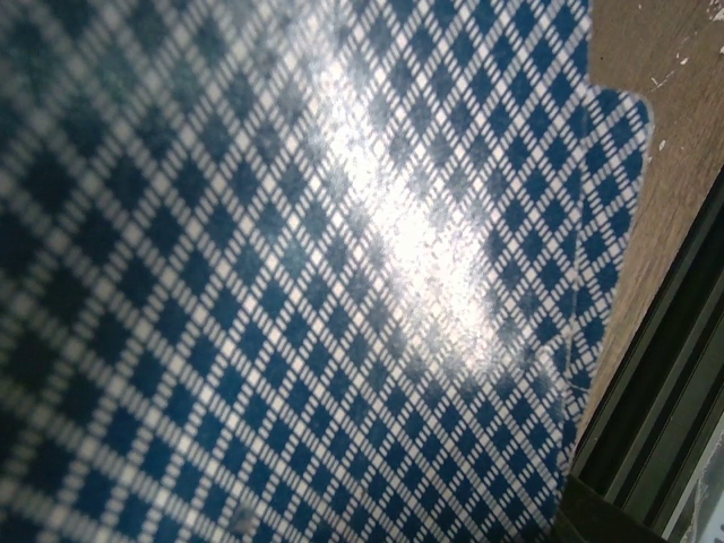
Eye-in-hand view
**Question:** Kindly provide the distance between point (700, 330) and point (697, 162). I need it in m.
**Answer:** Just about 0.123 m.

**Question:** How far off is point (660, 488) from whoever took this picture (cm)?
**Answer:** 31.1 cm from the camera.

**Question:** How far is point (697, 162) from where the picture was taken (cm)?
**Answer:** Looks like 32.1 cm.

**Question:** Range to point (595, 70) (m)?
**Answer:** Its depth is about 0.300 m.

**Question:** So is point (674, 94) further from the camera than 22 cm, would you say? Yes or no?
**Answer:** yes

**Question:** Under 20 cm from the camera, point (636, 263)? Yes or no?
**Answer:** no

